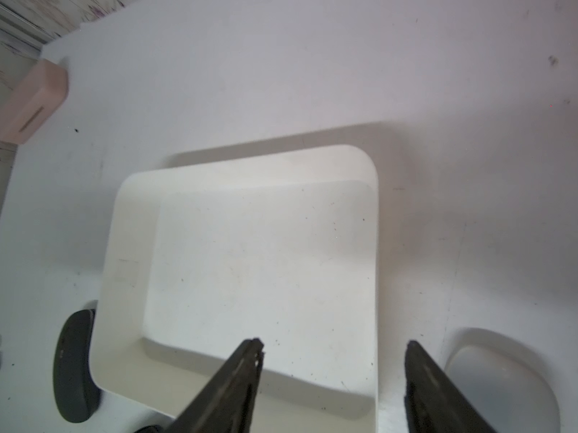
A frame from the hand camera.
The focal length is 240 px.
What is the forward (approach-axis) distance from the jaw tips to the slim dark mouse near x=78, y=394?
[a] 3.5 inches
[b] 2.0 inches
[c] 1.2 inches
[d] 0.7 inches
[a]

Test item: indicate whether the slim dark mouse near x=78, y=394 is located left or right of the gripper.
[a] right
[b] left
[b]

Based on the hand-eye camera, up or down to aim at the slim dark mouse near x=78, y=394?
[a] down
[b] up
[a]

